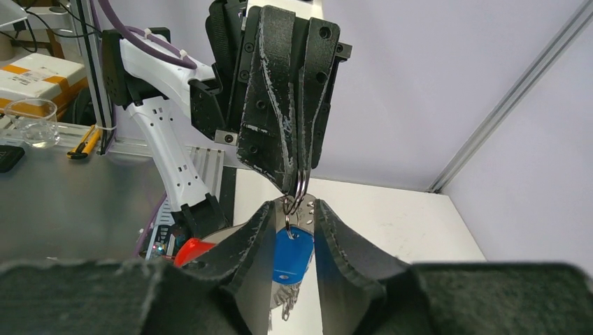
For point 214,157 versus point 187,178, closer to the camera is point 187,178.
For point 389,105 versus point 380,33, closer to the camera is point 380,33.
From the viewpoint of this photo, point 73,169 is 26.7 inches away.
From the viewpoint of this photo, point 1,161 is 24.7 inches away.
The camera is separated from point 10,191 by 23.7 inches.
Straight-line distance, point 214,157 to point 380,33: 20.3 inches.
